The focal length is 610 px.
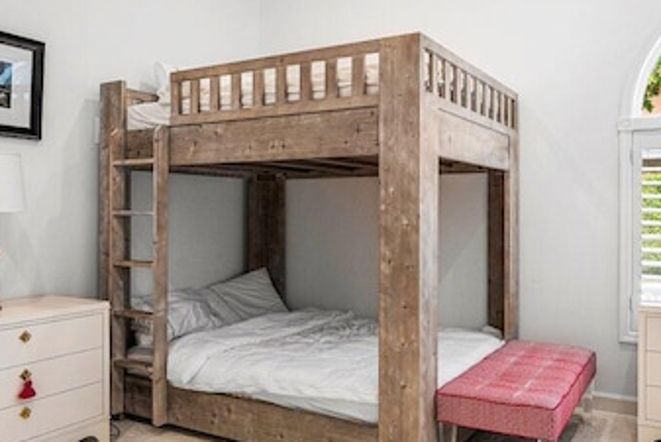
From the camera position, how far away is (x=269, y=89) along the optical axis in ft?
9.58

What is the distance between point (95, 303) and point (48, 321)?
0.27 meters

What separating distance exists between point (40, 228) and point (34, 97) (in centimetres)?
67

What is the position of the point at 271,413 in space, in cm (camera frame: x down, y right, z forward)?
(89, -26, 286)

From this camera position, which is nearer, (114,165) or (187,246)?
(114,165)

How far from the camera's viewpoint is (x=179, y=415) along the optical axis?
3.19m

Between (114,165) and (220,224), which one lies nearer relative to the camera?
(114,165)

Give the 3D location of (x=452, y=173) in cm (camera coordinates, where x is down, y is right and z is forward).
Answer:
(-30, 78, 384)

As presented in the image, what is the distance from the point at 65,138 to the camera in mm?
3466

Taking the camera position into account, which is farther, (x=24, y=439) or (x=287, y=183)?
(x=287, y=183)

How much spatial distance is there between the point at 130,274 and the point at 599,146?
2.75m

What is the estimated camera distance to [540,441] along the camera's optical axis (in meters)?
2.37

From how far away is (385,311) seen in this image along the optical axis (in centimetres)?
254

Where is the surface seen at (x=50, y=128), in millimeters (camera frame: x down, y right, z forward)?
(-486, -1471, 3400)

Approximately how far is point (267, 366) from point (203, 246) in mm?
1532

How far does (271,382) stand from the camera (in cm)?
285

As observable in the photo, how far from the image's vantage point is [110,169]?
3410mm

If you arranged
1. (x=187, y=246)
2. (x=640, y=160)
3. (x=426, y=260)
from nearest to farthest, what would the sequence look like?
(x=426, y=260) < (x=640, y=160) < (x=187, y=246)

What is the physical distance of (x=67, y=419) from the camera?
288 cm

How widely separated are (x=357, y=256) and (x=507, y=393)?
194 cm

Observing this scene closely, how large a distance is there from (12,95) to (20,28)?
35 cm

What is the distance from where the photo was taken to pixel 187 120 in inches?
124

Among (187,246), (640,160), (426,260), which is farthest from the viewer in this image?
(187,246)
